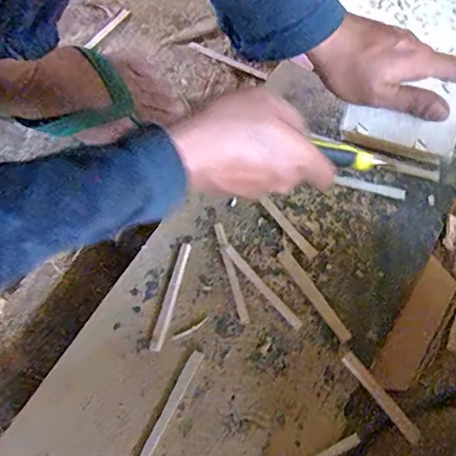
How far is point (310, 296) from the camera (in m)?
0.412
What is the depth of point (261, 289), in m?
0.413
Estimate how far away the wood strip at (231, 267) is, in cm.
41.8
